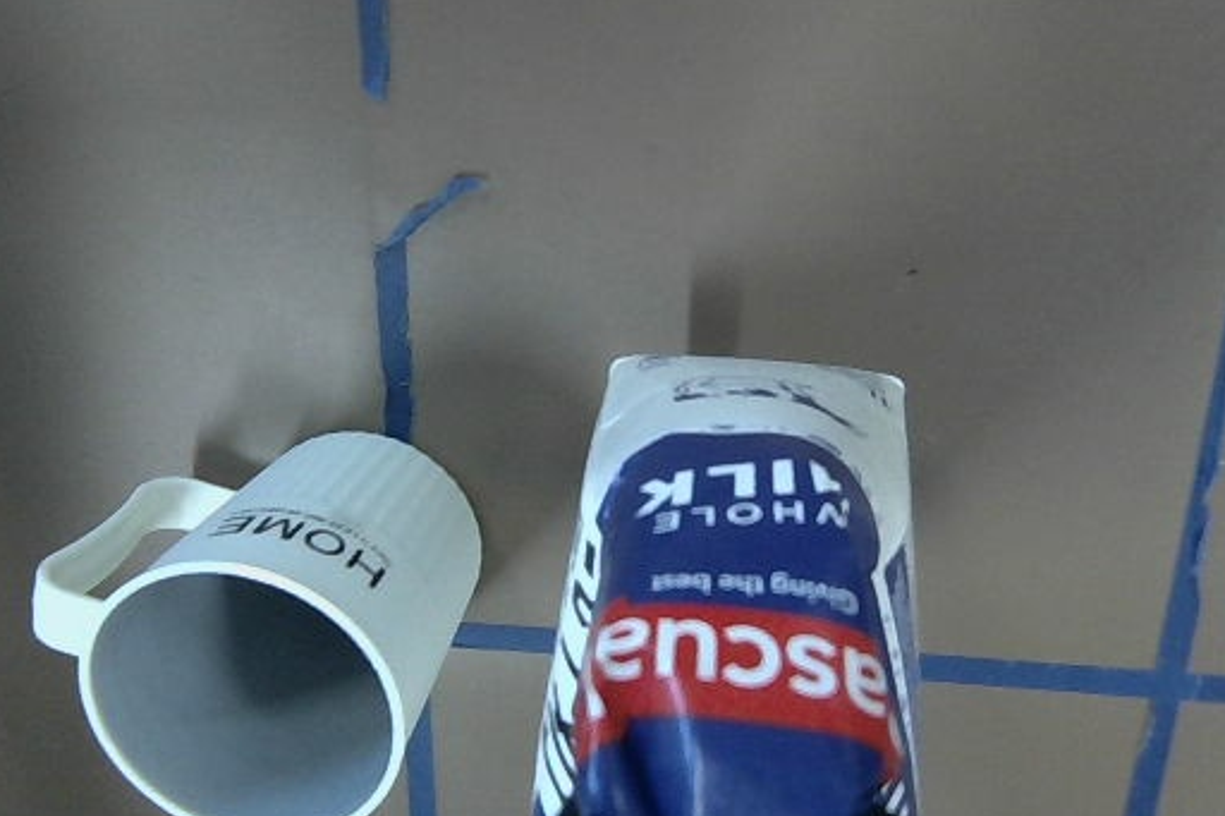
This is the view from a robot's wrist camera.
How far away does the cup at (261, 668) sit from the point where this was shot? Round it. Approx. 0.33 meters
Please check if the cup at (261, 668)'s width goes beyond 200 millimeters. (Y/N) N
